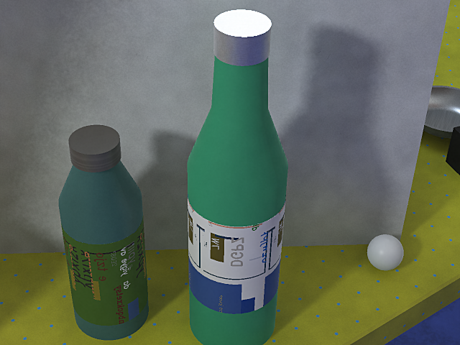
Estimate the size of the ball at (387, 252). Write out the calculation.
Real span ≈ 2.6 cm
Edge pixels: (367, 252), (403, 252)
Span in pixels = 403 - 367 = 36 px
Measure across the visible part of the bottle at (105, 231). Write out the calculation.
Real span ≈ 5.0 cm
Edge pixels: (63, 237), (143, 226)
Span in pixels = sqrt((143 - 63)^2 + (237 - 226)^2) = 81 px
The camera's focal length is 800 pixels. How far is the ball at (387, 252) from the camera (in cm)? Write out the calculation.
Depth = focal length * real span / span in pixels = 800 * 2.6 / 36 = 57.8 cm
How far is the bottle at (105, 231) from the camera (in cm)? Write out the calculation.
Depth = focal length * real span / span in pixels = 800 * 5.0 / 81 = 49.4 cm
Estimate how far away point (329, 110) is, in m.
0.54
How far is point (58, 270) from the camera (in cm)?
59.5
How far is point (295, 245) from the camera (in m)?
0.62
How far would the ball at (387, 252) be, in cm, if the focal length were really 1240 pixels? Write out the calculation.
Depth = focal length * real span / span in pixels = 1240 * 2.6 / 36 = 89.6 cm
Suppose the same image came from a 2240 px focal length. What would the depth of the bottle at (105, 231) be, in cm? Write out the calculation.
Depth = focal length * real span / span in pixels = 2240 * 5.0 / 81 = 138.3 cm
